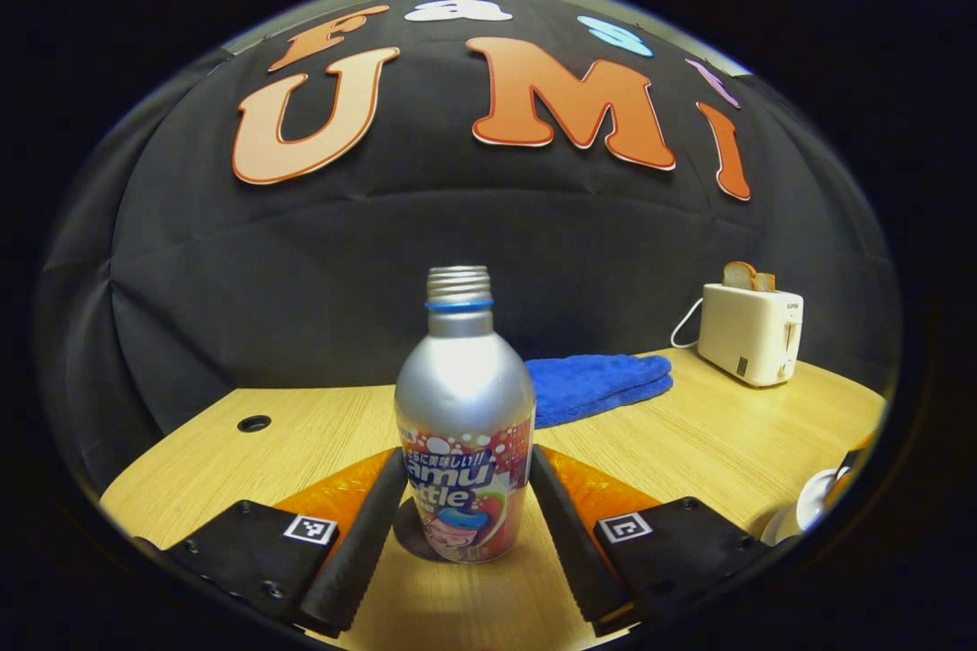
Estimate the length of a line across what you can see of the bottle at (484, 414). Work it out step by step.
Physical size ≈ 5.2 cm
Edge pixels: (395, 414), (534, 414)
Apparent size = 534 − 395 = 139 px
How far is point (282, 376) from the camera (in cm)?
40.4
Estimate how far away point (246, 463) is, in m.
0.201
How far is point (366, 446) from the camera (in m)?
0.257
